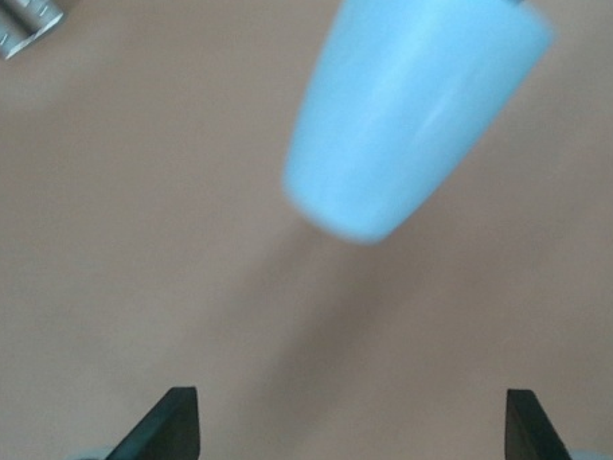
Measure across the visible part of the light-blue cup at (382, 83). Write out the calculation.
True span ≈ 10.3 cm
Edges: (325, 44), (472, 146)
Span in pixels = sqrt((472 - 325)^2 + (146 - 44)^2) = 179 px
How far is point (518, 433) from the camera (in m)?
0.14
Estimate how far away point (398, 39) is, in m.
0.27
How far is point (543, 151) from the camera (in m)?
0.70
